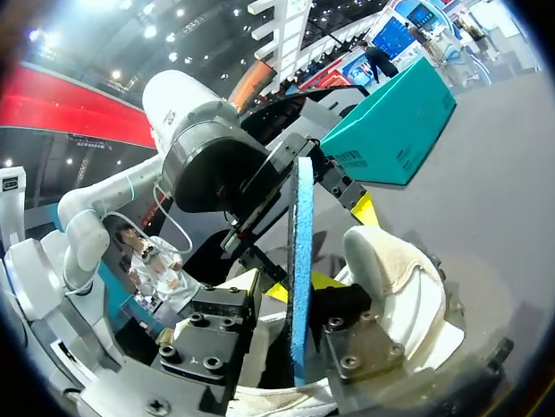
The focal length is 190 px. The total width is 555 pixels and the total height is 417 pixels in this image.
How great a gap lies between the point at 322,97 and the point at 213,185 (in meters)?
2.81

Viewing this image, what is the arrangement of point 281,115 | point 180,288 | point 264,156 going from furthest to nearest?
point 281,115 → point 180,288 → point 264,156

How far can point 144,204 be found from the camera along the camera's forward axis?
193.66 inches

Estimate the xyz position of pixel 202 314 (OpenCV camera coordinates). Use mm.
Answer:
(-34, 48, 71)

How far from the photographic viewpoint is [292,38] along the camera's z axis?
499.9cm

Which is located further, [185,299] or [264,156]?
[185,299]

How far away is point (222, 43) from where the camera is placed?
4.03m

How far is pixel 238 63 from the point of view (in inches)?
201.31

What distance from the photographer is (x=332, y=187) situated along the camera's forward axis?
5.70 inches

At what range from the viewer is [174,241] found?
103.50 inches

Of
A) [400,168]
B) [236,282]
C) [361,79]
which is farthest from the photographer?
[361,79]

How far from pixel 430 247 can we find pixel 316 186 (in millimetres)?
680

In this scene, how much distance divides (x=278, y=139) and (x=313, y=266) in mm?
2366

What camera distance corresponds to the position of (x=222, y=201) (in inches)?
6.16

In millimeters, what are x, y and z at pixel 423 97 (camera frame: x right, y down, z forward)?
(287, -215, 242)

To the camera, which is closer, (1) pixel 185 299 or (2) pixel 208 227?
(1) pixel 185 299

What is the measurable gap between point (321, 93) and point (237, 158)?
9.239 ft

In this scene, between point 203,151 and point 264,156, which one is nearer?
point 203,151

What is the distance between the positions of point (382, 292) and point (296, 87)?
7297 millimetres

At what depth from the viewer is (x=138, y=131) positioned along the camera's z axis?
4391 mm

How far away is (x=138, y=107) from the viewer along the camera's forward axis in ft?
12.61

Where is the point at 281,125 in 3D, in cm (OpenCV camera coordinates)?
(4.7, -118.8, 254.8)

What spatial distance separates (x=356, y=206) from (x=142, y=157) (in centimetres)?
714.1
